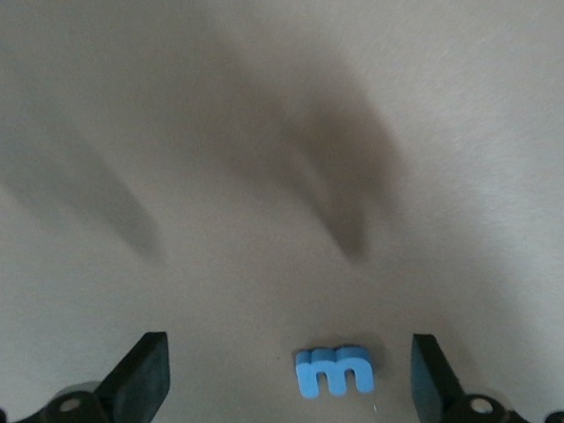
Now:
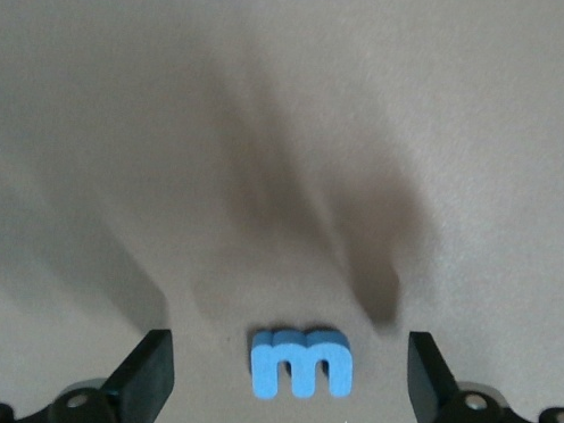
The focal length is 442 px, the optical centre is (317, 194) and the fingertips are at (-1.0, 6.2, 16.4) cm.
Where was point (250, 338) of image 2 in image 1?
[294, 357]
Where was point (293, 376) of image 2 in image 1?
[329, 381]
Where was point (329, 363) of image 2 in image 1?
[354, 371]
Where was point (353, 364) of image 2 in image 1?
[372, 369]
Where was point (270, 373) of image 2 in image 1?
[311, 381]
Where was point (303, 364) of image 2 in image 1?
[335, 373]
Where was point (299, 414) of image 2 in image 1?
[338, 405]
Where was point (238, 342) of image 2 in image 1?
[285, 360]
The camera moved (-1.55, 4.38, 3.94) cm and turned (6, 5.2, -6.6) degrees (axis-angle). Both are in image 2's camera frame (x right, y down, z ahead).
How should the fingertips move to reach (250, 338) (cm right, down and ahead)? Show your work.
Match in image 1: (294, 357)
Lens distortion: small
With the camera's turn undone = (294, 357) rotated by (-6, -5.2, 6.6) degrees = (229, 408)
Shift in y = 408 − 338 = 70 px
Pixels from centre = 408 − 194 = 214 px
Depth = (focal length × move down − pixels from centre × move ahead) ÷ shift = (442 × 4.38 − 214 × 3.94) ÷ 70 = (1935.96 − 843.16) ÷ 70 = 1092.8 ÷ 70 = 15.6 cm
Right of the camera = (x − centre x) × depth ÷ focal length = (250 − 317) × 15.6 ÷ 442 = -2.4 cm
Down from the camera = (y − centre y) × depth ÷ focal length = (338 − 194) × 15.6 ÷ 442 = 5.1 cm
From the fingertips = (right, down, depth) − fingertips = (-2.4, 5.1, 15.6) − (-1.0, 6.2, 16.4) = (-1.4, -1.1, -0.8) cm
Between the fingers? maybe
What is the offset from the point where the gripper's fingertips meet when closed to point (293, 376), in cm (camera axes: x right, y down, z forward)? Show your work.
Match in image 1: (329, 381)
Lens distortion: small
With the camera's turn undone = (329, 381) rotated by (-6, -5.2, 6.6) degrees = (263, 437)
Shift in y = 437 − 376 = 61 px
Pixels from centre = 437 − 194 = 243 px
Depth = (focal length × move down − pixels from centre × move ahead) ÷ shift = (442 × 4.38 − 243 × 3.94) ÷ 61 = (1935.96 − 957.42) ÷ 61 = 978.54 ÷ 61 = 16.0 cm
Right of the camera = (x − centre x) × depth ÷ focal length = (293 − 317) × 16.0 ÷ 442 = -0.9 cm
Down from the camera = (y − centre y) × depth ÷ focal length = (376 − 194) × 16.0 ÷ 442 = 6.6 cm
From the fingertips = (right, down, depth) − fingertips = (-0.9, 6.6, 16.0) − (-1.0, 6.2, 16.4) = (0.1, 0.4, -0.4) cm
Between the fingers? yes
